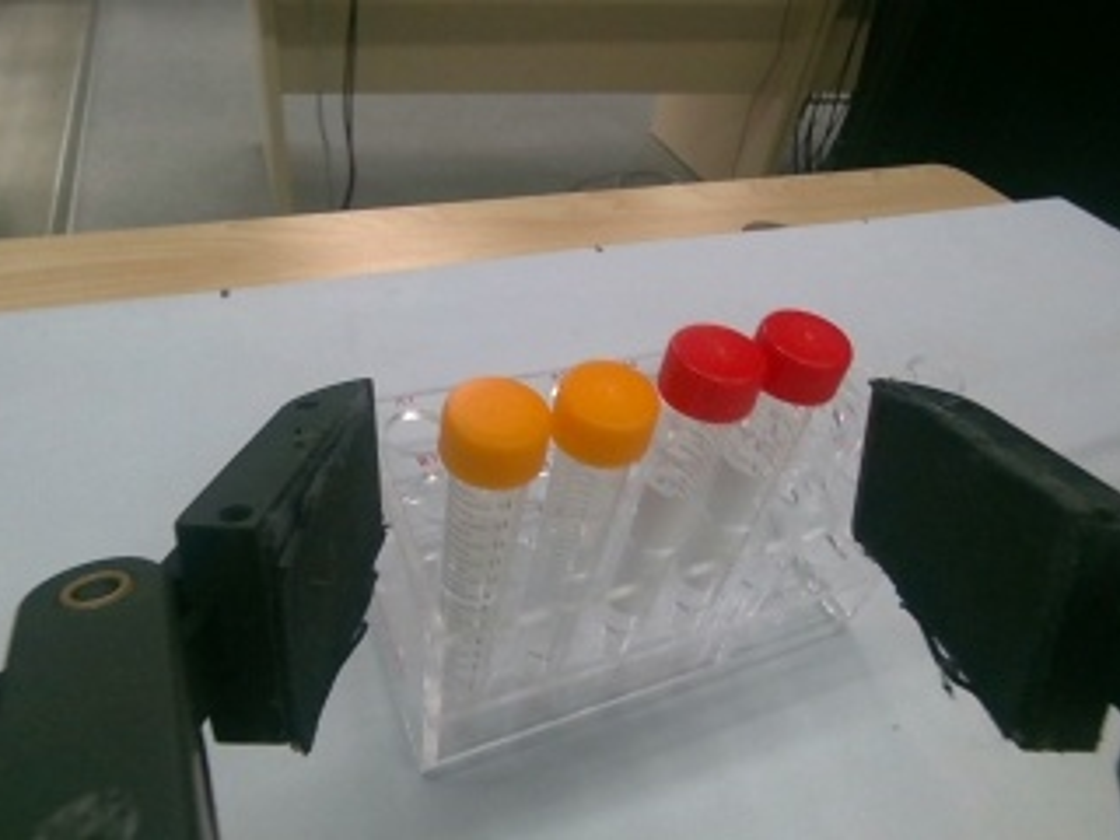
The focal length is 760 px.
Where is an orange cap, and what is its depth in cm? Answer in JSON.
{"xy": [495, 421], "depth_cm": 14.2}
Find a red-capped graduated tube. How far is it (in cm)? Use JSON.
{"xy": [708, 376], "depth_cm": 15.1}
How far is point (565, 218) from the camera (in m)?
0.494
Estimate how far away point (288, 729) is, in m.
0.073
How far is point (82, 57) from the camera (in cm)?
227.7
